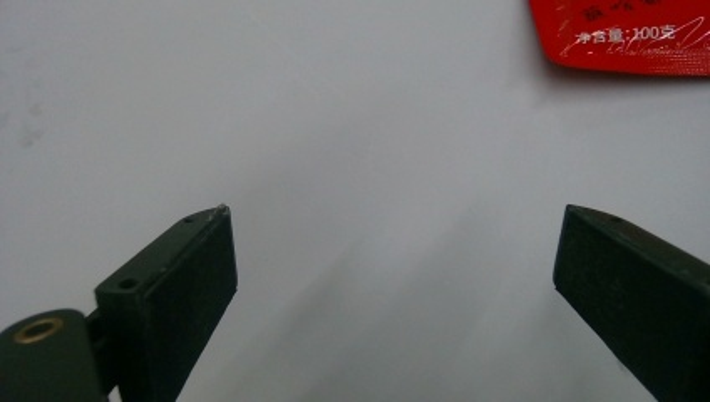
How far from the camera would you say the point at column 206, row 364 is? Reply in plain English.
125 mm or so.

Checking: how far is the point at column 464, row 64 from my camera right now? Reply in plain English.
Close to 175 mm.

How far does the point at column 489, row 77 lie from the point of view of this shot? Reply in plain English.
Close to 169 mm.

